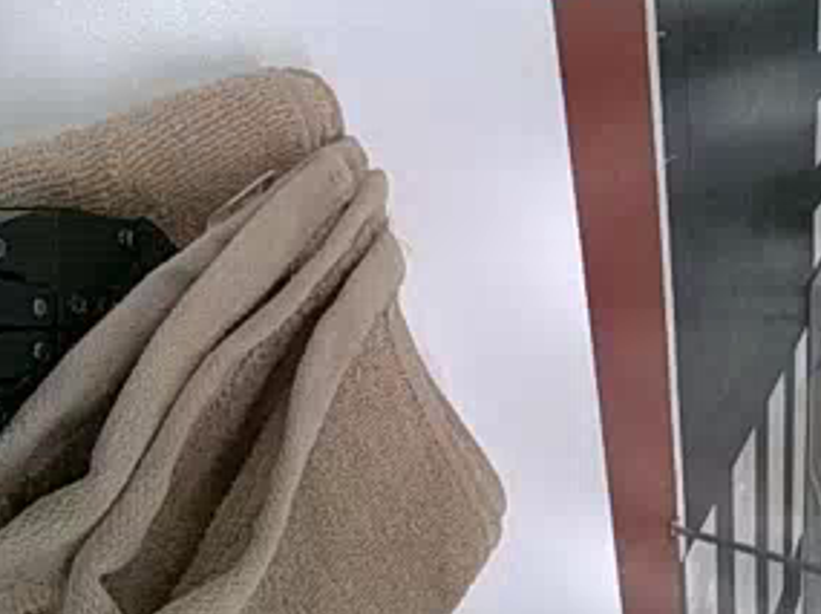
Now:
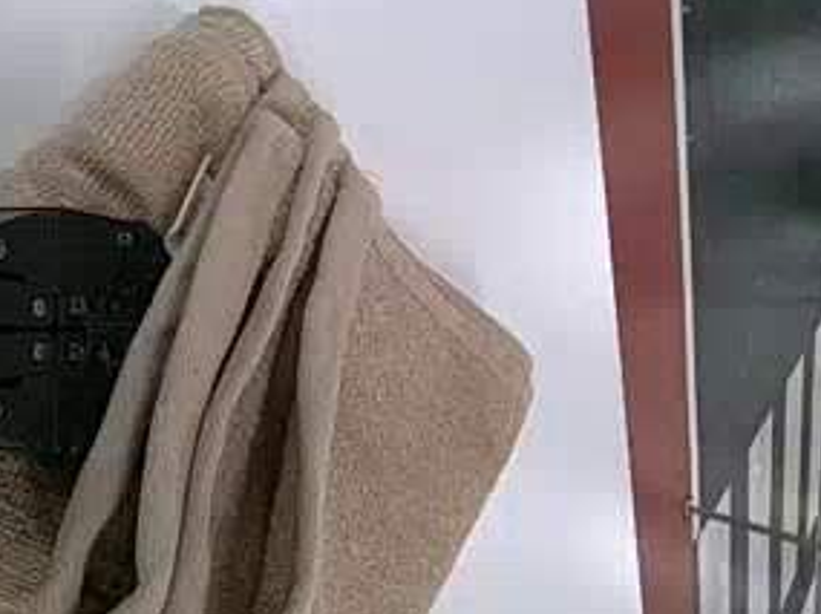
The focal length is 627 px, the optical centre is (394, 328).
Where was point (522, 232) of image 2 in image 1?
[495, 248]
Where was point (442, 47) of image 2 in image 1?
[404, 47]
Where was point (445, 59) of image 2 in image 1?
[407, 60]
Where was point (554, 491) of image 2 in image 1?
[534, 526]
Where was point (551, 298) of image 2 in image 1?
[528, 319]
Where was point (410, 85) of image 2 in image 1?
[368, 86]
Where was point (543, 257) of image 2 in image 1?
[518, 275]
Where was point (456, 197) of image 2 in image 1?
[422, 210]
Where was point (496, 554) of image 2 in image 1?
[472, 598]
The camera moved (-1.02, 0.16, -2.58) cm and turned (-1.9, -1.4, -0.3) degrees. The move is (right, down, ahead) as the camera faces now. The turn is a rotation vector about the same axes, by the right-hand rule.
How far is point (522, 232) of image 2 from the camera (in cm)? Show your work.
Same point in image 1: (495, 248)
Lens distortion: small
Corrected for the turn = (495, 248) rotated by (1.9, 1.4, 0.3) degrees = (512, 227)
Disparity in x = 512 − 522 = -10 px
Pixels from centre = 512 − 394 = 118 px
Depth = (focal length × move right − pixels from centre × move ahead) / disparity = (627 × (-1.02) − 118 × (-2.58)) / (-10) = (-639.54 − (-304.44)) / (-10) = -335.1 / (-10) = 33.5 cm
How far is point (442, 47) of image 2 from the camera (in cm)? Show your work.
Same point in image 1: (404, 47)
Lens distortion: small
Corrected for the turn = (404, 47) rotated by (1.9, 1.4, 0.3) degrees = (421, 22)
Disparity in y = 22 − 47 = -25 px
Pixels from centre = 22 − 328 = -306 px
Depth = (focal length × move down − pixels from centre × move ahead) / disparity = (627 × 0.16 − (-306) × (-2.58)) / (-25) = (100.32 − 789.48) / (-25) = -689.16 / (-25) = 27.6 cm
